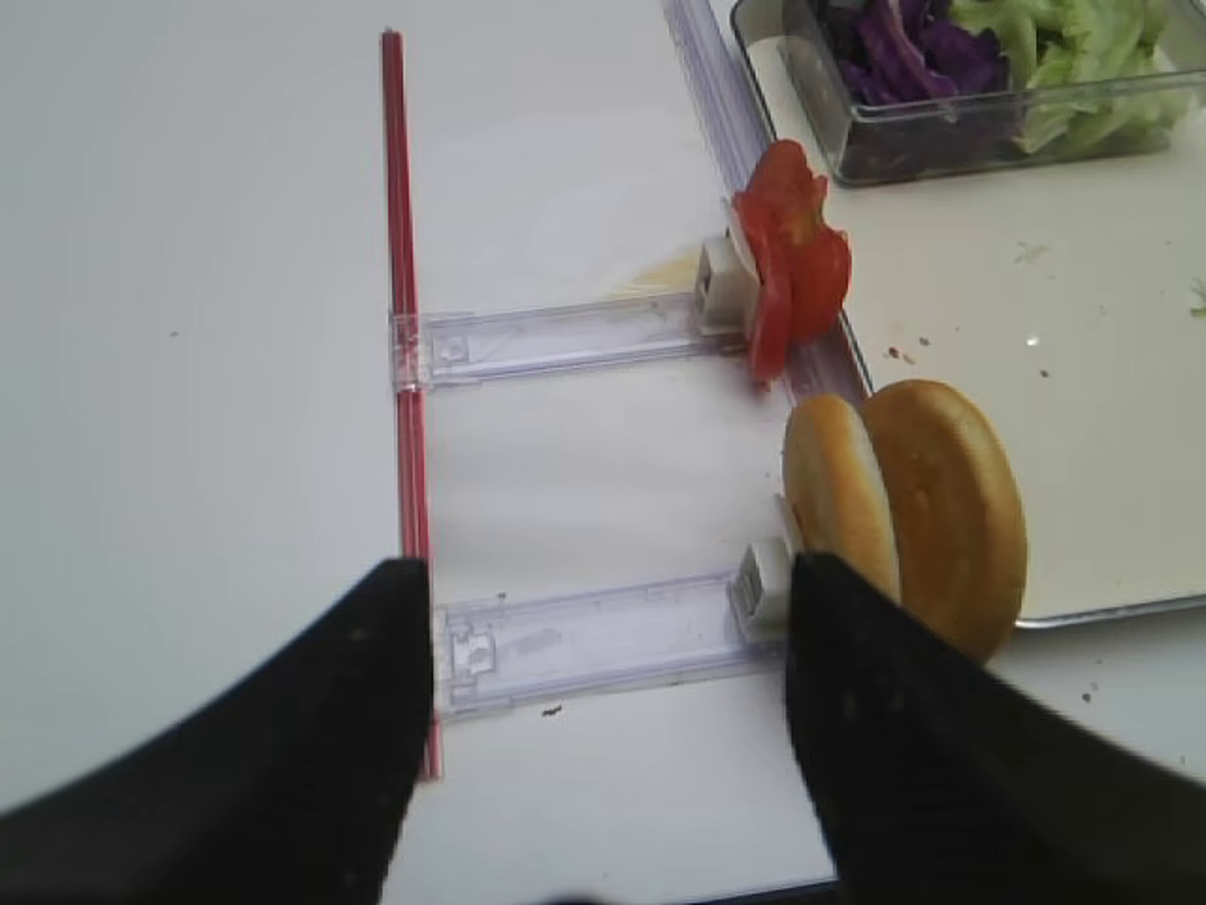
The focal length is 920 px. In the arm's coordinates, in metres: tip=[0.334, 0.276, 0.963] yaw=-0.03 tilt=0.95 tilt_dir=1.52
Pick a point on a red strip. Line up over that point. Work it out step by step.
Red strip: at (411, 462)
Where the gripper would land: (589, 855)
Error right in the image: about -0.072 m
Error up in the image: about 0.144 m
Image right, in the arm's axes = (cos(yaw), sin(yaw)) = (cos(-0.03), sin(-0.03)) = (1.000, -0.030)
Image up, in the arm's axes = (-sin(yaw), cos(yaw)) = (0.030, 1.000)
Move = error right * image right + error up * image up = -0.072 * (1.000, -0.030) + 0.144 * (0.030, 1.000) = (-0.068, 0.146) m
Goal = tip + move = (0.334, 0.276) + (-0.068, 0.146) = (0.266, 0.422) m
Distance to move = sqrt((-0.068)^2 + 0.146^2) = 0.161 m
Already lined up (within 0.02 m)? 0.161 >= 0.02, so no
